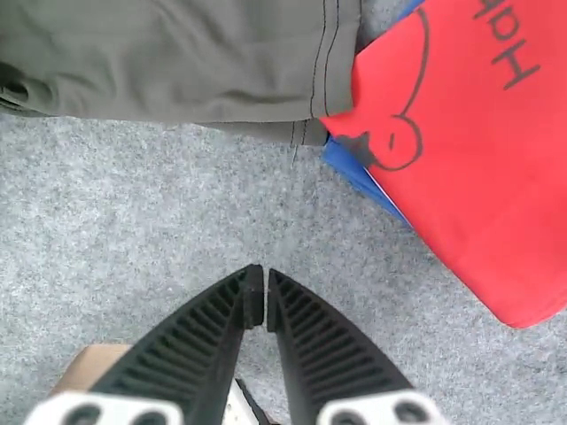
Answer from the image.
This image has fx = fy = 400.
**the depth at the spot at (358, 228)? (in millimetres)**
The spot at (358, 228) sits about 248 mm away.

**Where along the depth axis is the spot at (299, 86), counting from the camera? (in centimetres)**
The camera is 20.3 cm from the spot at (299, 86).

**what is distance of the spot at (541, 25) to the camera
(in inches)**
Its depth is about 6.9 in.

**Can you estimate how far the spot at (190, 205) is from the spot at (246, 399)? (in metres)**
About 0.136 m, straight-line.

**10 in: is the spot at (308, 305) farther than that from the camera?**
no

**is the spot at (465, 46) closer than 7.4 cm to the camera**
no

